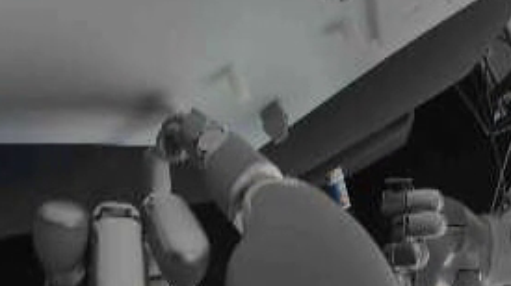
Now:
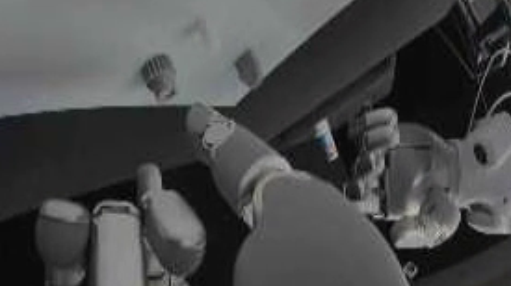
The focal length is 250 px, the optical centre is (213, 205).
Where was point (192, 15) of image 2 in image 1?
[222, 60]
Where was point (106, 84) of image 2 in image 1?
[121, 122]
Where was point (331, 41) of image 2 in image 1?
[358, 96]
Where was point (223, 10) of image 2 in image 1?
[256, 57]
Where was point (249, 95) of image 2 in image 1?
[269, 145]
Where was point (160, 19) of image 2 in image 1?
[187, 60]
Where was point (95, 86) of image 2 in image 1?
[108, 123]
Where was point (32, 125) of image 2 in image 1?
[37, 153]
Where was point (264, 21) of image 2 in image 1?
[297, 73]
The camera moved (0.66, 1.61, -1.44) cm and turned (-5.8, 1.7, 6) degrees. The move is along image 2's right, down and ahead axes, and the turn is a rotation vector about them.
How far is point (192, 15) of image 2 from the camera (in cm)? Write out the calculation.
Same point in image 1: (222, 60)
Lens distortion: too large to triangulate
Depth by eye ≈ 13.1 cm
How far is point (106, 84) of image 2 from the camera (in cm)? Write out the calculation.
Same point in image 1: (121, 122)
Lens distortion: too large to triangulate
Depth by eye ≈ 14.4 cm
